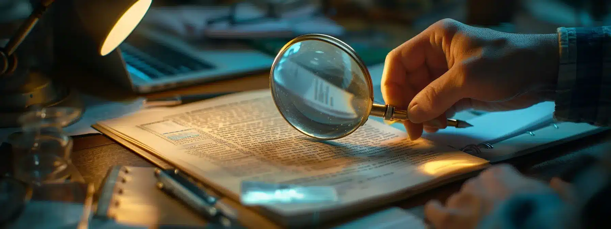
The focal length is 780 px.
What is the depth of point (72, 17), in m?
0.880
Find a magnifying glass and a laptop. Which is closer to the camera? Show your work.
Magnifying glass: pixel (326, 89), depth ~ 73.8 cm
Laptop: pixel (182, 61), depth ~ 97.8 cm
Depths: 73.8 < 97.8
Answer: magnifying glass
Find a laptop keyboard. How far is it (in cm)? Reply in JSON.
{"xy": [158, 58], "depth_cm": 98.5}
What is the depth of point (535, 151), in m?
0.732
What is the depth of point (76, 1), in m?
0.856
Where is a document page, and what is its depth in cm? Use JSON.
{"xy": [286, 151], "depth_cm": 72.8}
